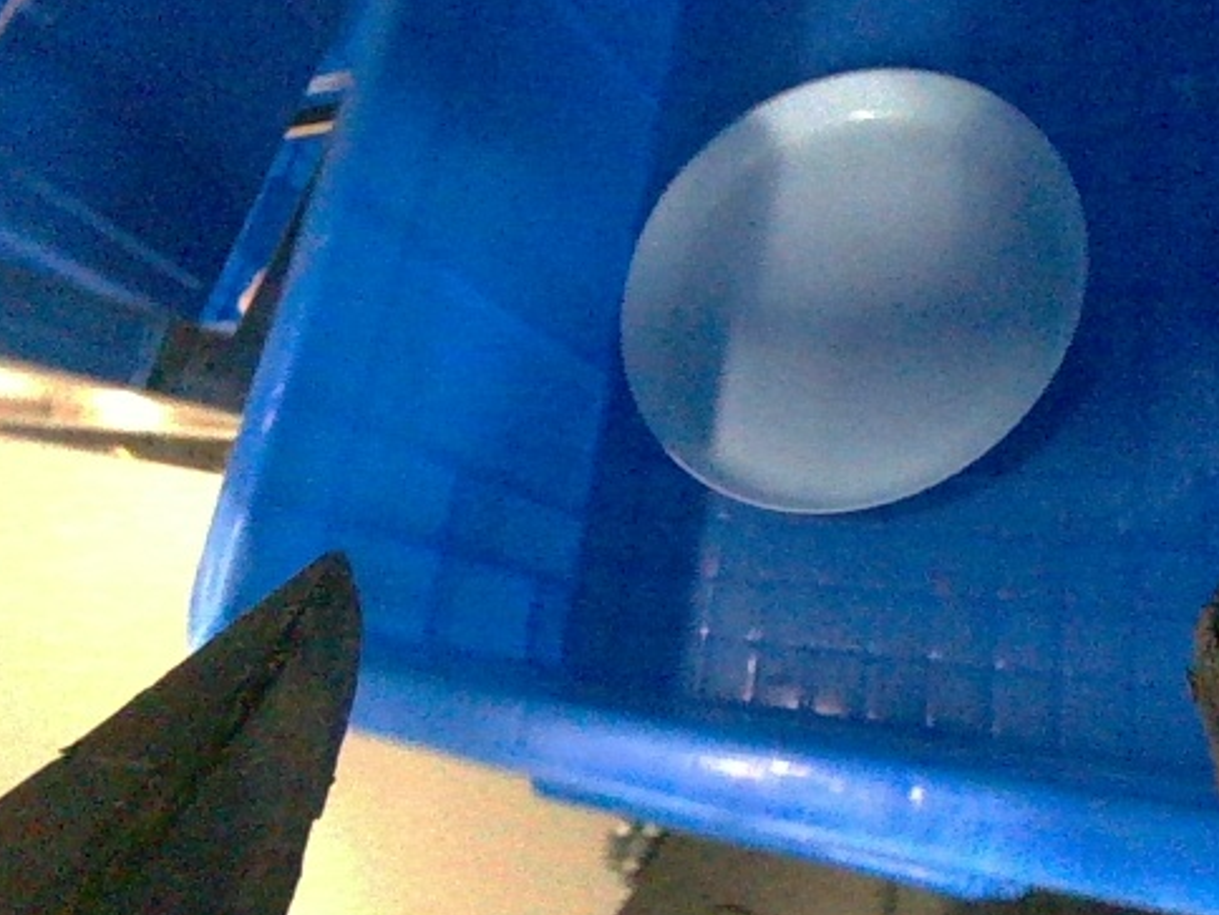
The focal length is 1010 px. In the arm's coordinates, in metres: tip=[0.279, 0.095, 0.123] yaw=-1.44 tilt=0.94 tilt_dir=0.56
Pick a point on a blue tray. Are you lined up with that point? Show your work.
Blue tray: at (970, 608)
Spot straight below the gripper: (1120, 654)
Offset right in the image ≈ -0.045 m
Offset up in the image ≈ 0.015 m
Image right, in the arm's axes = (cos(yaw), sin(yaw)) = (cos(-1.44), sin(-1.44)) = (0.130, -0.991)
Image up, in the arm's axes = (-sin(yaw), cos(yaw)) = (0.991, 0.130)
Move = offset right × image right + offset up × image up = -0.045 × (0.130, -0.991) + 0.015 × (0.991, 0.130) = (0.009, 0.047) m
Target = tip + move = (0.279, 0.095) + (0.009, 0.047) = (0.288, 0.142) m
Length of the move = √(0.009² + 0.047²) = 0.048 m
Lined up (within 0.02 m)? 0.048 ≥ 0.02, so no
